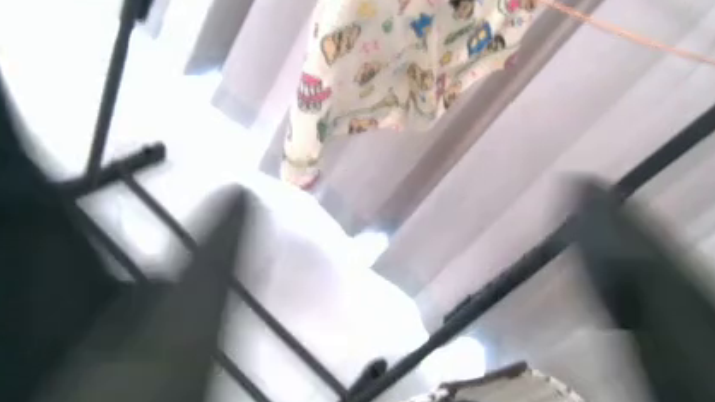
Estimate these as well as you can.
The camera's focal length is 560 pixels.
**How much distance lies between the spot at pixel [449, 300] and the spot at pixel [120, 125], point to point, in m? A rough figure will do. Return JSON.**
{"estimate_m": 0.84}

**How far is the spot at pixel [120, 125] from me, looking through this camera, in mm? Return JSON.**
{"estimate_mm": 1274}

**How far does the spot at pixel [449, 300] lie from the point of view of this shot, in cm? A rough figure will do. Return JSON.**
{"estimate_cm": 120}

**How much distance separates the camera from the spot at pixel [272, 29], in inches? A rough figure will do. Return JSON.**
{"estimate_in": 47}

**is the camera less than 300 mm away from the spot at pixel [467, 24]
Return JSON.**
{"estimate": false}

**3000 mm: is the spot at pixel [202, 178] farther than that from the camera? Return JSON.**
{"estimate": false}

